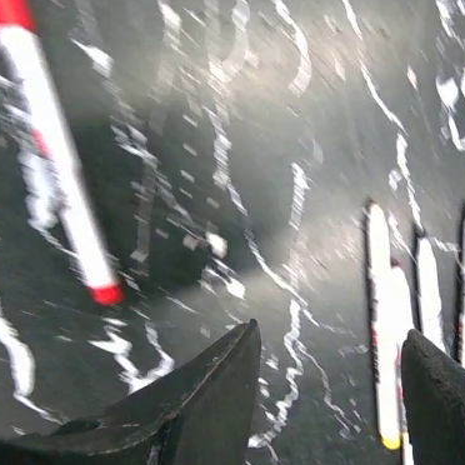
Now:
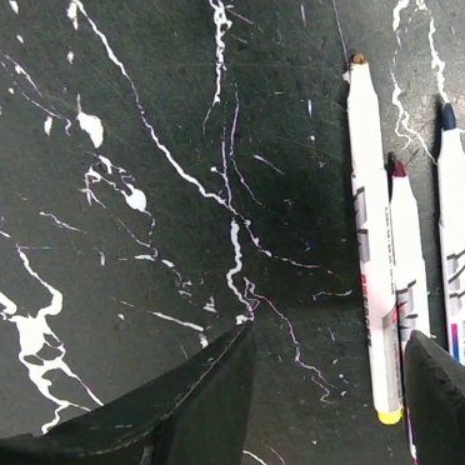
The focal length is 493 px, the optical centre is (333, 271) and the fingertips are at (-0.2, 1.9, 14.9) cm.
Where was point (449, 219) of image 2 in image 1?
[425, 294]
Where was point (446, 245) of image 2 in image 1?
[425, 312]
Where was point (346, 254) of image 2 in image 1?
[362, 320]
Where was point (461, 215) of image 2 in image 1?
[434, 292]
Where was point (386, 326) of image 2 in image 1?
[392, 369]
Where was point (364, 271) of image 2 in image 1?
[375, 328]
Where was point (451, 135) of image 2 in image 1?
[425, 243]
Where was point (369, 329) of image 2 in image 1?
[379, 372]
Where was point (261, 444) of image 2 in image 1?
out of view
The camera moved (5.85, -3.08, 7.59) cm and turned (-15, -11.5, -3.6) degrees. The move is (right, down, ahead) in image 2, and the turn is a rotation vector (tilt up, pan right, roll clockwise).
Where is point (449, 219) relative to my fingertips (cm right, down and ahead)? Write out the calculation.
In image 1: (425, 294)
Lens distortion: small
With the camera's turn undone = (425, 294) rotated by (15, 11.5, 3.6) degrees = (539, 170)
Parallax in x = 539 - 449 = 90 px
Pixels from centre = 539 - 333 = 206 px
Depth = (focal length * move right - pixels from centre * move ahead) / parallax = (493 * 5.85 - 206 * 7.59) / 90 = (2884.05 - 1563.54) / 90 = 1320.51 / 90 = 14.7 cm
Right of the camera = (x - centre x) * depth / focal length = (449 - 333) * 14.7 / 493 = 3.5 cm
Down from the camera = (y - centre y) * depth / focal length = (219 - 271) * 14.7 / 493 = -1.6 cm
Offset = (right, down, depth) - fingertips = (3.5, -1.6, 14.7) - (-0.2, 1.9, 14.9) = (3.7, -3.5, -0.2) cm
Between the fingers? no
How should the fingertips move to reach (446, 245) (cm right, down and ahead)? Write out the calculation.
In image 1: (425, 312)
Lens distortion: small
With the camera's turn undone = (425, 312) rotated by (15, 11.5, 3.6) degrees = (536, 190)
Parallax in x = 536 - 446 = 90 px
Pixels from centre = 536 - 333 = 203 px
Depth = (focal length * move right - pixels from centre * move ahead) / parallax = (493 * 5.85 - 203 * 7.59) / 90 = (2884.05 - 1540.77) / 90 = 1343.28 / 90 = 14.9 cm
Right of the camera = (x - centre x) * depth / focal length = (446 - 333) * 14.9 / 493 = 3.4 cm
Down from the camera = (y - centre y) * depth / focal length = (245 - 271) * 14.9 / 493 = -0.8 cm
Offset = (right, down, depth) - fingertips = (3.4, -0.8, 14.9) - (-0.2, 1.9, 14.9) = (3.6, -2.7, 0.0) cm
Between the fingers? no
